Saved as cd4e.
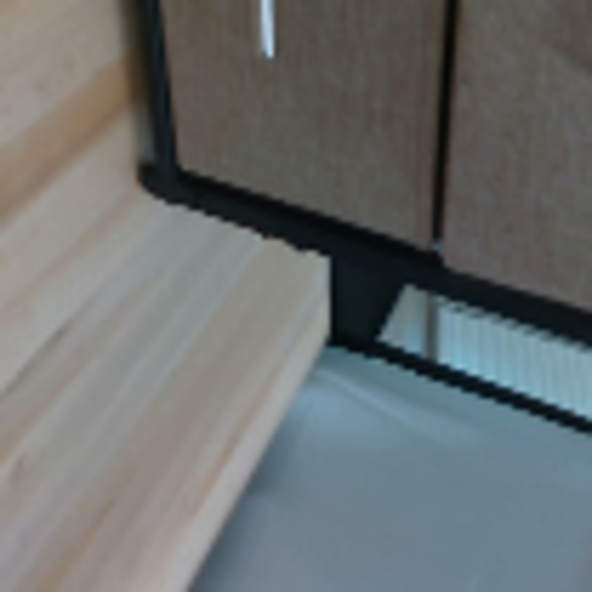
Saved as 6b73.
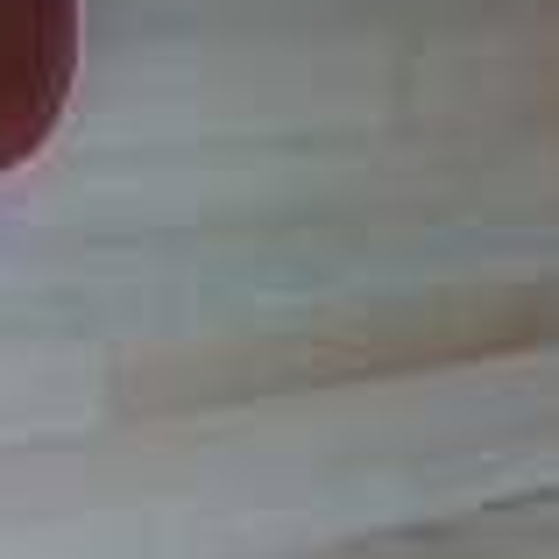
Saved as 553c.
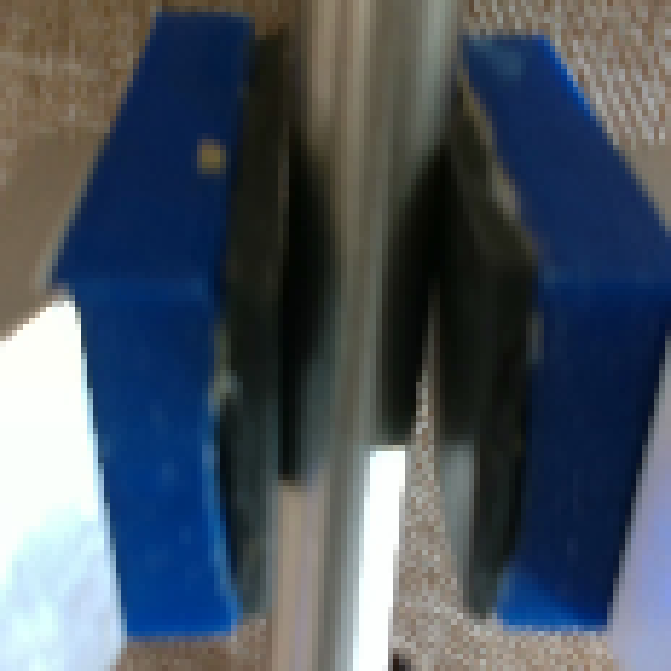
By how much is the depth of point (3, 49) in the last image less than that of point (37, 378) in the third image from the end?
266 mm
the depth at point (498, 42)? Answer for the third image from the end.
353 mm
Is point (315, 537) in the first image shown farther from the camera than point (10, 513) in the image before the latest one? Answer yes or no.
Yes
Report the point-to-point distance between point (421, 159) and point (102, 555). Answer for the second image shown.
238 mm
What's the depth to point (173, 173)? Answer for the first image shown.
504 mm
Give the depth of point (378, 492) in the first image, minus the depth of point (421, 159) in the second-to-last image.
283 mm
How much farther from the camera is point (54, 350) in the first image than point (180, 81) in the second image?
77 mm
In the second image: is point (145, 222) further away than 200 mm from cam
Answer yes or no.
Yes
